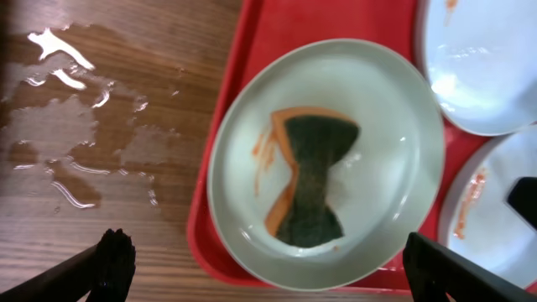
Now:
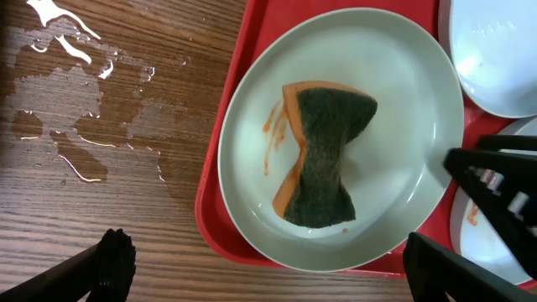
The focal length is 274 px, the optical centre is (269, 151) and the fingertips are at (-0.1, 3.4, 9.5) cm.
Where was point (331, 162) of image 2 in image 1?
[319, 185]
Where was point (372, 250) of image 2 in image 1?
[363, 266]
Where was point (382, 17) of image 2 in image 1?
[362, 47]
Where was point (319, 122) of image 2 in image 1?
[306, 148]
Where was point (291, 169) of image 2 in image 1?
[283, 190]
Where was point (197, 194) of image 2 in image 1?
[189, 216]
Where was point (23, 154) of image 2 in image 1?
[18, 183]
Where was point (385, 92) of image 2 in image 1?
[368, 116]
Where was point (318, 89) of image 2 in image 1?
[304, 116]
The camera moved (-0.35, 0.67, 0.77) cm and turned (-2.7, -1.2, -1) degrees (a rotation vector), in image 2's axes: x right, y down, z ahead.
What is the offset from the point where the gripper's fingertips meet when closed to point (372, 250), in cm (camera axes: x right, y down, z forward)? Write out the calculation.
Same point in image 1: (363, 266)
Lens distortion: small
Corrected for the turn = (363, 266) rotated by (2.7, 1.2, 1) degrees = (366, 254)
Shift in x = 366 - 372 = -6 px, too small to triangulate
Estimated depth ~ 21.8 cm
Right of the camera = (x - centre x) * depth / focal length = (372 - 269) * 21.8 / 274 = 8.2 cm
Down from the camera = (y - centre y) * depth / focal length = (250 - 151) * 21.8 / 274 = 7.9 cm
From the fingertips = (right, down, depth) - fingertips = (8.2, 7.9, 21.8) - (-0.1, 3.4, 9.5) = (8.3, 4.5, 12.3) cm
Would the fingertips close on that exact spot? no
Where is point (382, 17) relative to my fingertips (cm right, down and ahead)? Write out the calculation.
Same point in image 1: (362, 47)
Lens distortion: small, but the point shifts too little to triangulate reliably
Estimated depth ~ 16.9 cm
Right of the camera ~ 7.1 cm
Down from the camera ~ -8.4 cm
From the fingertips = (right, down, depth) - fingertips = (7.1, -8.4, 16.9) - (-0.1, 3.4, 9.5) = (7.2, -11.8, 7.4) cm
Would the fingertips close on that exact spot? no
